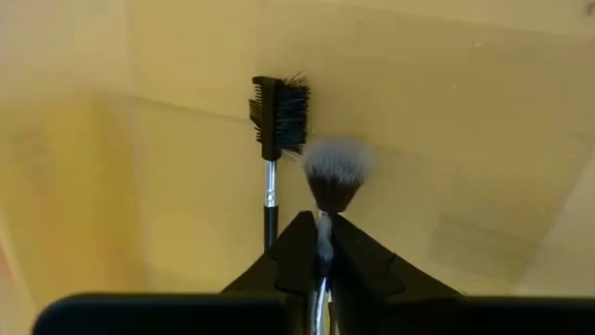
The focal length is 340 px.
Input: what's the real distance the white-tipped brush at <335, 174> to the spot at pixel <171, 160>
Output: About 3.1 inches.
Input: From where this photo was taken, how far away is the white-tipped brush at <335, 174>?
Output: Roughly 4.4 inches.
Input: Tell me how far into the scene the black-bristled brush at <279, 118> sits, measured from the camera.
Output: Around 4.8 inches.
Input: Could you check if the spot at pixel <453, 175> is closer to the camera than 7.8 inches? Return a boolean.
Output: true
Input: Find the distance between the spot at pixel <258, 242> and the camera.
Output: About 6.1 inches from the camera.
